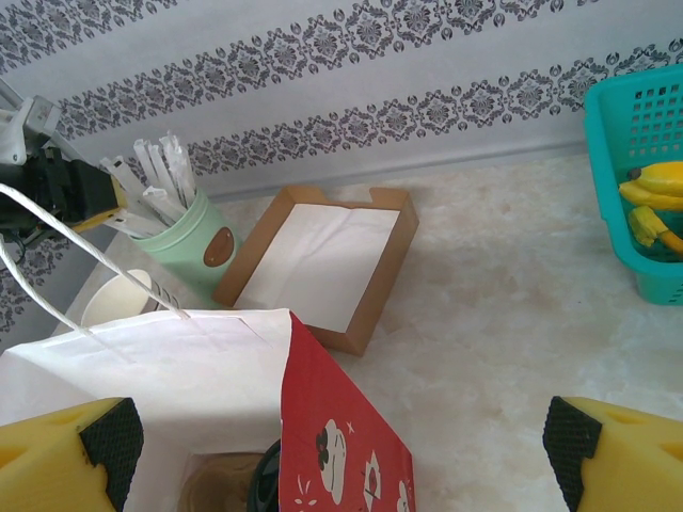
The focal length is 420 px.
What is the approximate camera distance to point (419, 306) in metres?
0.489

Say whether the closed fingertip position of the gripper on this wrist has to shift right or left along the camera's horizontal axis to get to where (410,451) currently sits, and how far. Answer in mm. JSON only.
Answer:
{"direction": "right", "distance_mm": 62}

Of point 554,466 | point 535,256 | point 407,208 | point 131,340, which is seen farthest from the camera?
point 407,208

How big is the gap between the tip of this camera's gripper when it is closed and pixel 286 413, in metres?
0.094

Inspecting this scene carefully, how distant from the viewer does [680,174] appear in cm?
38.1

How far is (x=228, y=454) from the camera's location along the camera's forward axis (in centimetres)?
40.8

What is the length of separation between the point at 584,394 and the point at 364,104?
0.450m

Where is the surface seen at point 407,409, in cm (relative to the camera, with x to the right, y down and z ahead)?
(6.6, 15.0, 42.2)

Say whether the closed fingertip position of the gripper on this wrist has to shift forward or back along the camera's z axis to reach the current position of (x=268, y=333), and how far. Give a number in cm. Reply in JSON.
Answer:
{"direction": "forward", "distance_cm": 14.0}

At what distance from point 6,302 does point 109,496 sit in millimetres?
814

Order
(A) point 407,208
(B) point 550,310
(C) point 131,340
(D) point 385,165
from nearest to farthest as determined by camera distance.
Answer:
(C) point 131,340 → (B) point 550,310 → (A) point 407,208 → (D) point 385,165

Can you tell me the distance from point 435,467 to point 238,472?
18.6cm

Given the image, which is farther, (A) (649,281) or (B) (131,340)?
(A) (649,281)

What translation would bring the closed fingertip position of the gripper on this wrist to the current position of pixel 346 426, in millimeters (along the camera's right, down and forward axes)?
(2, 61, 151)

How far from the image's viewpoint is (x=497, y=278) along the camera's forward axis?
475 mm

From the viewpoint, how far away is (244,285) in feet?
1.923

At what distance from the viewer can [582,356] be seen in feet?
1.288

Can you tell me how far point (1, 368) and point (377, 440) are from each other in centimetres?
25.1

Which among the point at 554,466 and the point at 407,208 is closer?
the point at 554,466

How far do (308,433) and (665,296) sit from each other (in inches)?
14.05

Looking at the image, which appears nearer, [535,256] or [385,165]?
[535,256]

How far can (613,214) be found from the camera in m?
0.352

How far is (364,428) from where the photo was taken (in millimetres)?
276

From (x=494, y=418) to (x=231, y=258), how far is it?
0.372 metres

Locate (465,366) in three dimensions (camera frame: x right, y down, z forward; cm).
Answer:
(12.6, 10.8, 42.7)

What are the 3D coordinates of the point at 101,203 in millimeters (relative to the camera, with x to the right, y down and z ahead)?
(-230, -55, 399)

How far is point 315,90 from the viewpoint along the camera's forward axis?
59.6 cm
